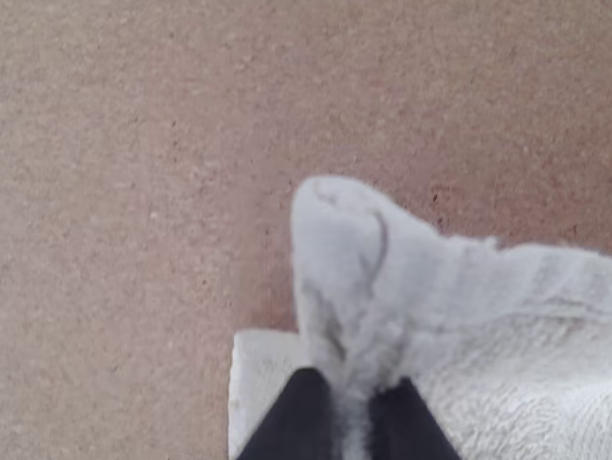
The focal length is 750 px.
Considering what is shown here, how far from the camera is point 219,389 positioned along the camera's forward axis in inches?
8.54

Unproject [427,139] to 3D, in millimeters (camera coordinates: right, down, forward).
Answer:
(35, -26, 211)

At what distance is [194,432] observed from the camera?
21.9 centimetres

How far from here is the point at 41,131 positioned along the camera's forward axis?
0.659 feet

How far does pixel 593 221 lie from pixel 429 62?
0.073 metres

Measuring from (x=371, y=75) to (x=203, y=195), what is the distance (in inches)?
2.30

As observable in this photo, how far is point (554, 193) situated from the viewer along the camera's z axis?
21.8 centimetres

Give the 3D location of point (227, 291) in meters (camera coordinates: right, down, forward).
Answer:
(-0.023, 0.018, 0.213)

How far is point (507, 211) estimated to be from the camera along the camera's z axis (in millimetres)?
217

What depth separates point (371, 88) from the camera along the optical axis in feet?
0.682

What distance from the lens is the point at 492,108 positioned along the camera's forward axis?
212mm

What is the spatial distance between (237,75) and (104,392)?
0.102 meters

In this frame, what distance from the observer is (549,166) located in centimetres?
21.6

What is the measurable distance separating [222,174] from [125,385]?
0.230ft

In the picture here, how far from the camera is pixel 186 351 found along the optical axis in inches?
8.44

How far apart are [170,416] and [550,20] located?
0.168 m

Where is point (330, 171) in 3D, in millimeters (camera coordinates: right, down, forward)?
(7, -17, 210)

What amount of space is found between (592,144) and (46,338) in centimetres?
17.9
